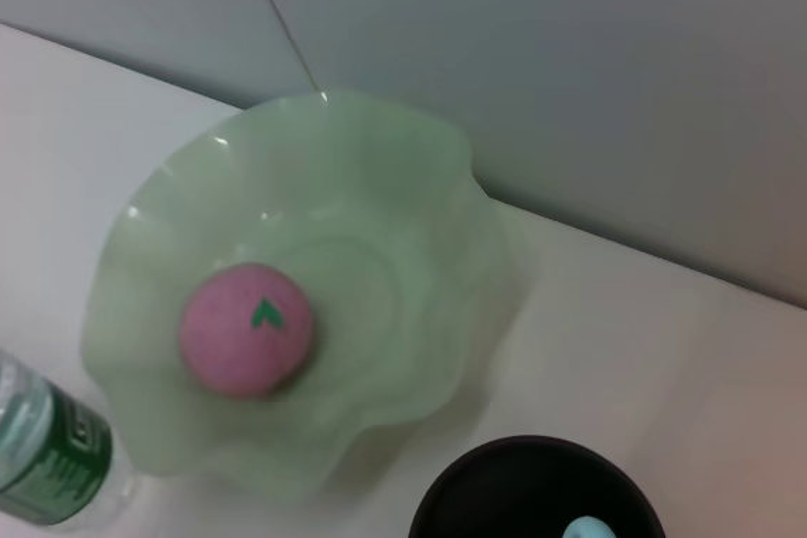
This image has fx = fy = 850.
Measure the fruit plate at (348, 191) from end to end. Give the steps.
Physical size ≈ 20.4 cm
Edge pixels: (111, 412), (470, 169)
Apparent size = √((470 - 111)² + (412 - 169)²) = 434 px
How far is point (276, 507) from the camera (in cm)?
41.0
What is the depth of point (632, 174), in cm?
39.8
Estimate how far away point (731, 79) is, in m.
0.316
